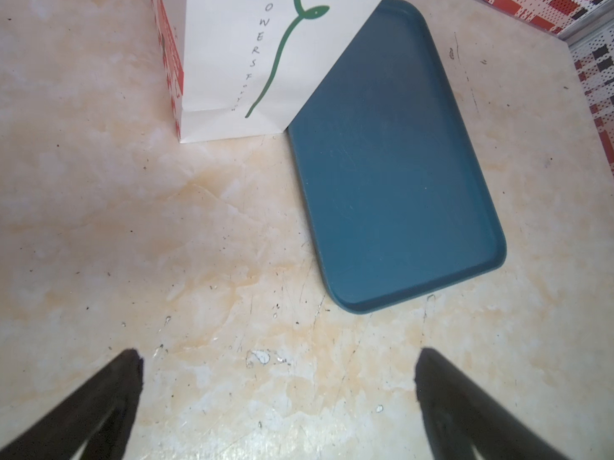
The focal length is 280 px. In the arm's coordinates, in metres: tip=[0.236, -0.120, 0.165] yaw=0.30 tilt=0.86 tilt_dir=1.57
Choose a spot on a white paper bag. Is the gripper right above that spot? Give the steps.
White paper bag: at (259, 20)
Where the gripper would land: (212, 334)
Gap right in the image: about -0.004 m
Gap up in the image: about 0.162 m
Image right, in the arm's axes = (cos(yaw), sin(yaw)) = (cos(0.30), sin(0.30)) = (0.955, 0.296)
Image up, in the arm's axes = (-sin(yaw), cos(yaw)) = (-0.296, 0.955)
Move = gap right * image right + gap up * image up = -0.004 * (0.955, 0.296) + 0.162 * (-0.296, 0.955) = (-0.052, 0.154) m
Goal = tip + move = (0.236, -0.120) + (-0.052, 0.154) = (0.184, 0.034) m
Length of the move = sqrt((-0.052)^2 + 0.154^2) = 0.163 m
Lined up (within 0.02 m)? 0.163 >= 0.02, so no
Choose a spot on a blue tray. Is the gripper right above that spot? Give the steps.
Blue tray: at (408, 233)
Where the gripper would land: (212, 334)
Gap right in the image: about 0.212 m
Gap up in the image: about 0.096 m
Image right, in the arm's axes = (cos(yaw), sin(yaw)) = (cos(0.30), sin(0.30)) = (0.955, 0.296)
Image up, in the arm's axes = (-sin(yaw), cos(yaw)) = (-0.296, 0.955)
Move = gap right * image right + gap up * image up = 0.212 * (0.955, 0.296) + 0.096 * (-0.296, 0.955) = (0.174, 0.154) m
Goal = tip + move = (0.236, -0.120) + (0.174, 0.154) = (0.410, 0.034) m
Length of the move = sqrt(0.174^2 + 0.154^2) = 0.232 m
Lined up (within 0.02 m)? 0.232 >= 0.02, so no
